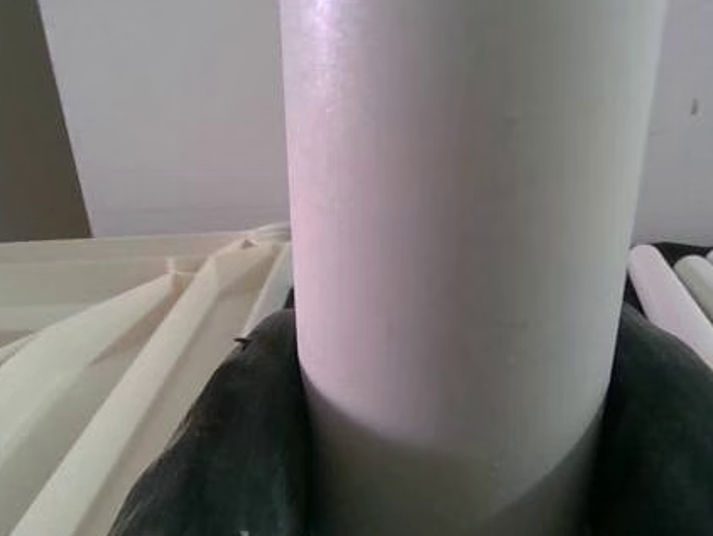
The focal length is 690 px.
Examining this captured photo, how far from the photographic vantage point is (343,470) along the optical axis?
0.236 feet

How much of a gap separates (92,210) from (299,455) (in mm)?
611

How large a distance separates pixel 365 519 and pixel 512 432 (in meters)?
0.02

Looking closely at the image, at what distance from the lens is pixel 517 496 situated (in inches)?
2.65

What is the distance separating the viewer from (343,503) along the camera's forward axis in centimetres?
7.4

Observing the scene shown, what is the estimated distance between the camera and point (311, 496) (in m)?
0.08

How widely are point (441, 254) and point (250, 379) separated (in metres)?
0.03

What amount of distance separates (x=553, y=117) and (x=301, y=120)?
0.02m

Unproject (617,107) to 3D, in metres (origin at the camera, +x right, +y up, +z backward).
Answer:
(0.023, 0.014, -0.060)

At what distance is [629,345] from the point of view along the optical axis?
73mm

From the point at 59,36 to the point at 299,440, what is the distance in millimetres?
611

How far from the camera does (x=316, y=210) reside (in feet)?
0.22

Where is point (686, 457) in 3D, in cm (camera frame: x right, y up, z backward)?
(3.0, -1.7, -6.0)

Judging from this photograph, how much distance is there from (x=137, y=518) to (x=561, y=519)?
0.04 metres

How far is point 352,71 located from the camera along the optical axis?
0.06 m

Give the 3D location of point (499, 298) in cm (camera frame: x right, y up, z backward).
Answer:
(1.3, -0.3, -6.1)

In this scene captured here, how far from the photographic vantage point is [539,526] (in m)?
0.07

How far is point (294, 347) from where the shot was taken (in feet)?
0.26
